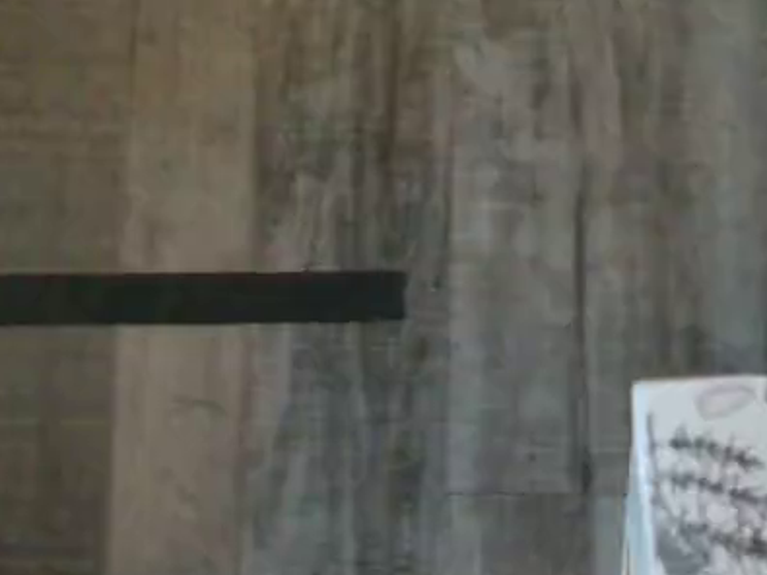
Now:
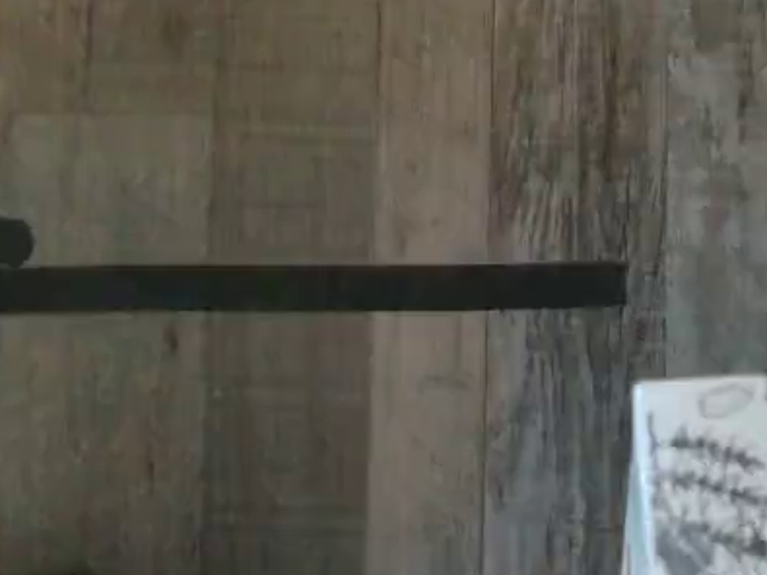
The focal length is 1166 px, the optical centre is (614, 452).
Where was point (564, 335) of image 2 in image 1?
[335, 352]
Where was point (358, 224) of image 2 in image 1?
[103, 228]
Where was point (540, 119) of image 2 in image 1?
[311, 112]
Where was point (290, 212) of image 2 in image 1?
[27, 215]
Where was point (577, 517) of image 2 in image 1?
[347, 557]
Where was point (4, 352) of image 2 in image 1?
out of view
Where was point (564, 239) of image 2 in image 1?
[336, 246]
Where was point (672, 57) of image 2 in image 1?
[459, 45]
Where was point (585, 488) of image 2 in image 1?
[356, 524]
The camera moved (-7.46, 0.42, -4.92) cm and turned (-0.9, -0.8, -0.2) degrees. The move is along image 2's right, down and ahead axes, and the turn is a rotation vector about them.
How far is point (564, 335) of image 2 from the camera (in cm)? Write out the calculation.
Same point in image 1: (335, 352)
Lens distortion: small
With the camera's turn undone = (335, 352) rotated by (0.9, 0.8, 0.2) degrees = (352, 333)
Disparity in x = 352 − 564 = -212 px
Pixels from centre = 352 − 614 = -262 px
Depth = (focal length × move right − pixels from centre × move ahead) ÷ disparity = (1166 × (-7.46) − (-262) × (-4.92)) ÷ (-212) = (-8698.36 − 1289.04) ÷ (-212) = -9987.4 ÷ (-212) = 47.1 cm
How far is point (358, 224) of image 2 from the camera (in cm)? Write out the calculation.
Same point in image 1: (103, 228)
Lens distortion: small
With the camera's turn undone = (103, 228) rotated by (0.9, 0.8, 0.2) degrees = (122, 209)
Disparity in x = 122 − 358 = -236 px
Pixels from centre = 122 − 614 = -492 px
Depth = (focal length × move right − pixels from centre × move ahead) ÷ disparity = (1166 × (-7.46) − (-492) × (-4.92)) ÷ (-236) = (-8698.36 − 2420.64) ÷ (-236) = -11119 ÷ (-236) = 47.1 cm
